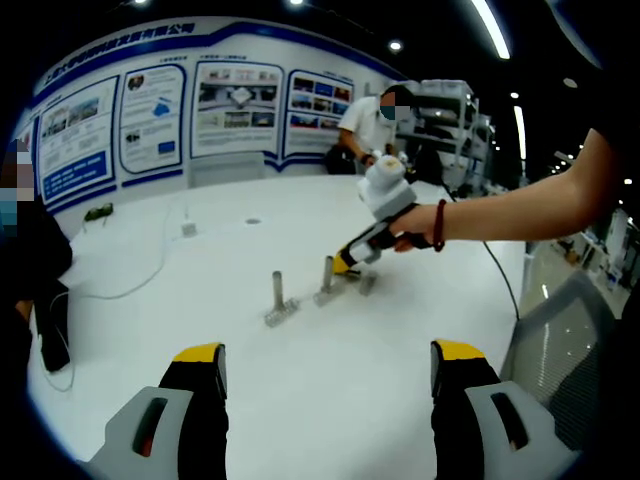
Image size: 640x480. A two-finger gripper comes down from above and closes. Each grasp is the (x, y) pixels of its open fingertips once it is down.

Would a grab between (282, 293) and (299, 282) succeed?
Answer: No

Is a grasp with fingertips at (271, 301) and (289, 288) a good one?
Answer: Yes

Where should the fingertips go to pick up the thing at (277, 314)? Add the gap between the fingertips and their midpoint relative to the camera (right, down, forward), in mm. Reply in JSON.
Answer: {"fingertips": [[267, 300], [290, 287]], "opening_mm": 39, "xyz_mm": [-58, 63, 262]}

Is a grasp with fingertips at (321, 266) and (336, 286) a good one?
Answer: Yes

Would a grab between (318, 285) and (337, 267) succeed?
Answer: No

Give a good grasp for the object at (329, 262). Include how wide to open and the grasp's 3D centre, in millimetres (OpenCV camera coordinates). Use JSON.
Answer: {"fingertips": [[317, 268], [339, 284]], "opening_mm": 48, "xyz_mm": [5, 45, 307]}

